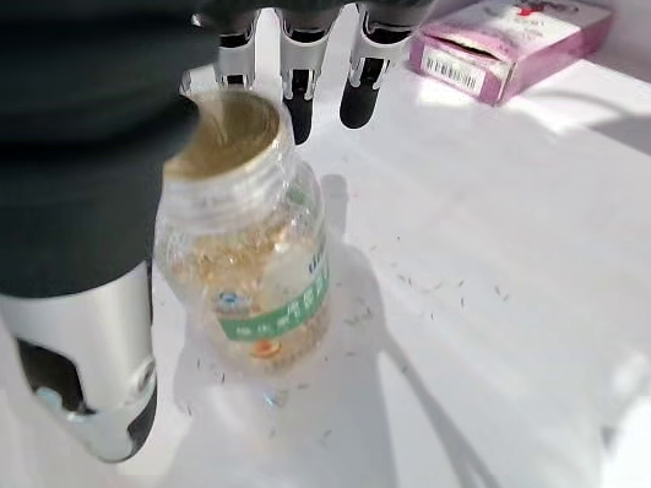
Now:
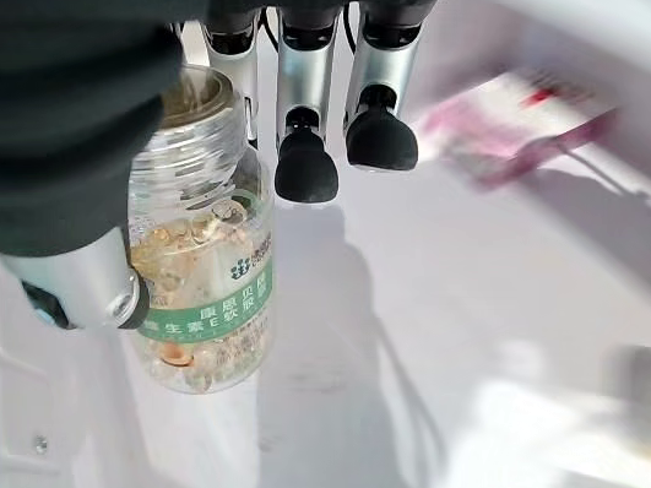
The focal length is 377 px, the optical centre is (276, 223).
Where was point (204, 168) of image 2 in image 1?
moved
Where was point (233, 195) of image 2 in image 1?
moved
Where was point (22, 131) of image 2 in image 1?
on the gripper
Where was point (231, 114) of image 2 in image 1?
moved
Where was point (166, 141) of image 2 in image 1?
moved
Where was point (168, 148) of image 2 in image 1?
moved
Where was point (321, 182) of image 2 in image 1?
moved
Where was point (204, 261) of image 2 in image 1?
moved
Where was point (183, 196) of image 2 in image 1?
moved
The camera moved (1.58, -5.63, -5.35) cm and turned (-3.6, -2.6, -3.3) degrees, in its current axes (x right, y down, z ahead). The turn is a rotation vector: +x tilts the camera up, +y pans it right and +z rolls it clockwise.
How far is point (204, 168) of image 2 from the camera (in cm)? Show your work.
In image 1: it moved, so can't triangulate
Estimated depth ≈ 9.5 cm
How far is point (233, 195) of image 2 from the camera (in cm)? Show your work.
In image 1: it moved, so can't triangulate
Estimated depth ≈ 10.0 cm
